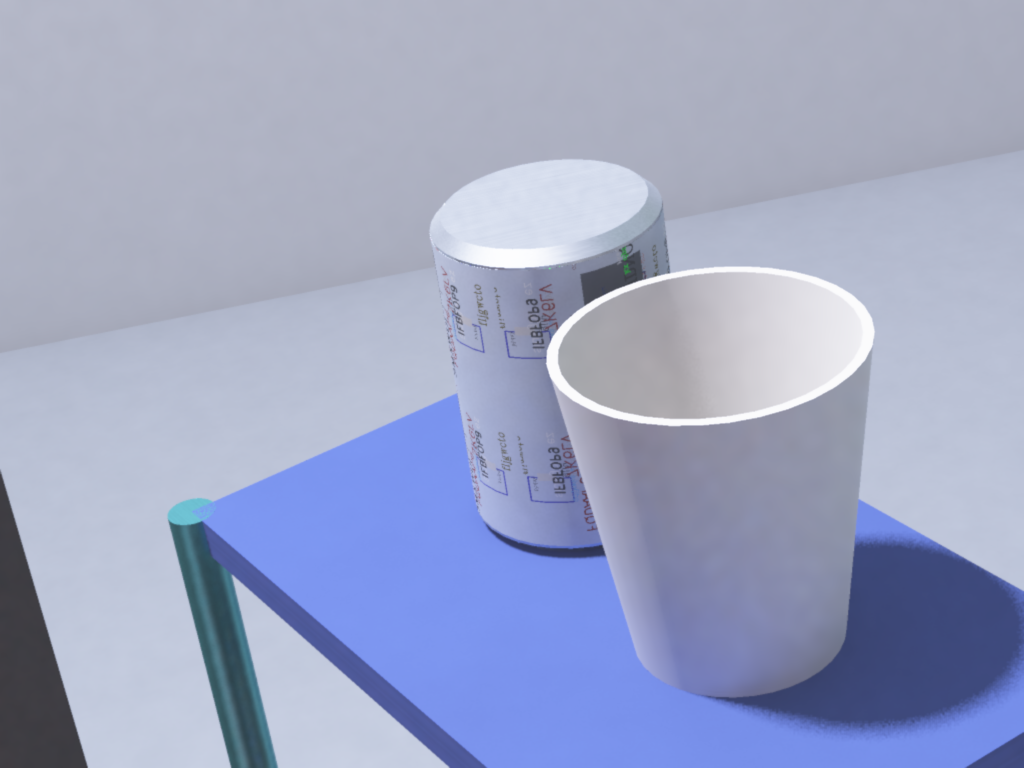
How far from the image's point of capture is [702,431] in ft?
1.87

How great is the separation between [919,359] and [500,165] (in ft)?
3.26

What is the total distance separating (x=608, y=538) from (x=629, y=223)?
103 millimetres

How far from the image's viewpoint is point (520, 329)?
26.19 inches

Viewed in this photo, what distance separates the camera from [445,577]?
705 millimetres

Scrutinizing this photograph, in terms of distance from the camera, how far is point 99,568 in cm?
361.3

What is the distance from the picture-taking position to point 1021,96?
14.742 feet

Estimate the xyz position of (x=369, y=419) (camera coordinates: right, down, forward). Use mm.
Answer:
(-258, 64, 3929)

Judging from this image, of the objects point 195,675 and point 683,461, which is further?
point 195,675

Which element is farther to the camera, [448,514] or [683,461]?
[448,514]

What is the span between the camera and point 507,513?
2.319 ft

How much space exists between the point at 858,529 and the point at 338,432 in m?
3.23

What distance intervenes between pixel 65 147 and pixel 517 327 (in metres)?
3.67

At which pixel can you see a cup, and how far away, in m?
(723, 493), 0.584 m

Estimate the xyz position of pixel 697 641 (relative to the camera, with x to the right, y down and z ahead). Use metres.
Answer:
(0.053, 0.073, 0.620)

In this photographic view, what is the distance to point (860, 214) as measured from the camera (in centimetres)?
439.0

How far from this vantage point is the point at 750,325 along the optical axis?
65.0 centimetres

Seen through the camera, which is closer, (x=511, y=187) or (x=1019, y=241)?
(x=511, y=187)
